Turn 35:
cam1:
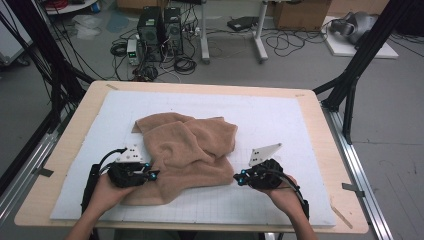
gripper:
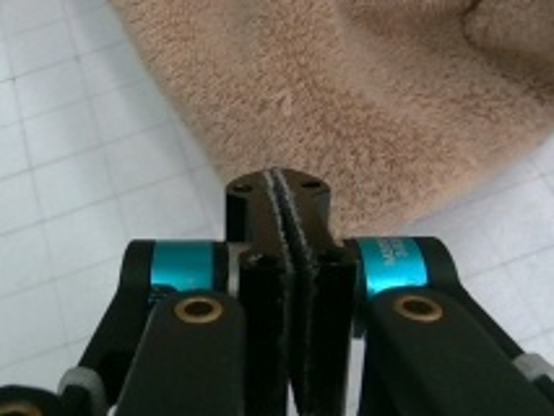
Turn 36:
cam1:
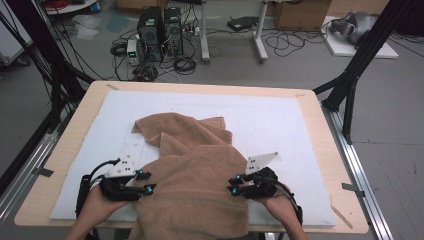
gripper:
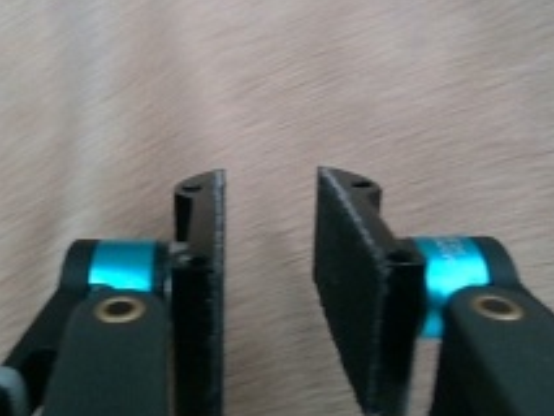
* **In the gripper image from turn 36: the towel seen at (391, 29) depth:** 18.2 centimetres
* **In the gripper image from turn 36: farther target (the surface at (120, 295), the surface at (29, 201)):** The surface at (29, 201)
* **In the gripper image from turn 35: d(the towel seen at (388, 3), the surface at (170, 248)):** 11.8 centimetres
